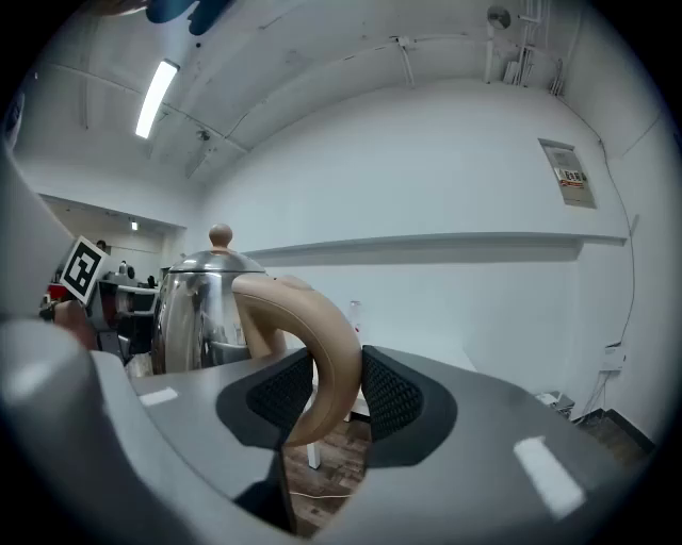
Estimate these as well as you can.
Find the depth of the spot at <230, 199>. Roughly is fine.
186 cm.

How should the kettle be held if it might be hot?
By its handle, keeping it level

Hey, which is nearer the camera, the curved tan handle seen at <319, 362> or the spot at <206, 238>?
The curved tan handle seen at <319, 362>.

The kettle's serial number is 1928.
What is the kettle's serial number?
1928

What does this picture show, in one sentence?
A gripper with dark textured pads is closed around the curved tan handle of a shiny metal kettle in a white-walled room.

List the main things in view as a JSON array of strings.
["metal kettle", "gripper jaws", "black-and-white square marker", "ceiling light", "white wall", "wall cable", "wood-look floor"]

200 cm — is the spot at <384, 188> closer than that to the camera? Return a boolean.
True

